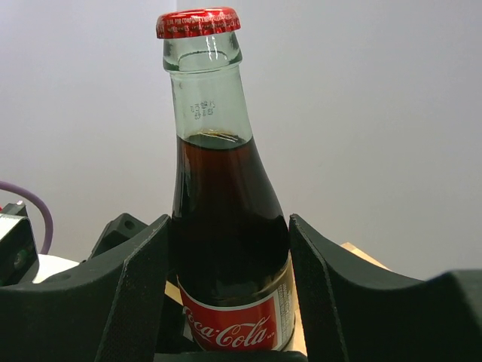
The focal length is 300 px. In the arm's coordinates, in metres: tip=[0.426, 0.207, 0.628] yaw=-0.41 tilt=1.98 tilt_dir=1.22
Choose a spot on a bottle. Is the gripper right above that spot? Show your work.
Bottle: at (230, 239)
Spot straight below the gripper: (230, 221)
Offset right in the image: about -0.001 m
Offset up in the image: about -0.023 m
Image right, in the arm's axes = (cos(yaw), sin(yaw)) = (cos(-0.41), sin(-0.41)) = (0.917, -0.399)
Image up, in the arm's axes = (-sin(yaw), cos(yaw)) = (0.399, 0.917)
Move = offset right * image right + offset up * image up = -0.001 * (0.917, -0.399) + (-0.023) * (0.399, 0.917) = (-0.010, -0.021) m
New position = tip + move = (0.426, 0.207) + (-0.010, -0.021) = (0.416, 0.186) m
Length of the move = sqrt((-0.010)^2 + (-0.021)^2) = 0.023 m
Lined up (within 0.02 m)? 0.023 >= 0.02, so no
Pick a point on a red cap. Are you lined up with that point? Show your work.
Red cap: at (213, 20)
Spot straight below the gripper: (230, 221)
Offset right in the image: about -0.016 m
Offset up in the image: about -0.007 m, after correcting for the viewing angle (in raw pixels, the point is above the landing spot)
Image right, in the arm's axes = (cos(yaw), sin(yaw)) = (cos(-0.41), sin(-0.41)) = (0.917, -0.399)
Image up, in the arm's axes = (-sin(yaw), cos(yaw)) = (0.399, 0.917)
Move = offset right * image right + offset up * image up = -0.016 * (0.917, -0.399) + (-0.007) * (0.399, 0.917) = (-0.017, 0.000) m
New position = tip + move = (0.426, 0.207) + (-0.017, 0.000) = (0.409, 0.207) m
Length of the move = sqrt((-0.017)^2 + 0.000^2) = 0.017 m
Lined up (within 0.02 m)? 0.017 < 0.02, so yes
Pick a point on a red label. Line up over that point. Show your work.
Red label: at (254, 326)
Spot straight below the gripper: (230, 221)
Offset right in the image: about 0.016 m
Offset up in the image: about -0.030 m
Image right, in the arm's axes = (cos(yaw), sin(yaw)) = (cos(-0.41), sin(-0.41)) = (0.917, -0.399)
Image up, in the arm's axes = (-sin(yaw), cos(yaw)) = (0.399, 0.917)
Move = offset right * image right + offset up * image up = 0.016 * (0.917, -0.399) + (-0.030) * (0.399, 0.917) = (0.003, -0.034) m
New position = tip + move = (0.426, 0.207) + (0.003, -0.034) = (0.429, 0.173) m
Length of the move = sqrt(0.003^2 + (-0.034)^2) = 0.034 m
Lined up to begin with (within 0.02 m)? 0.034 >= 0.02, so no
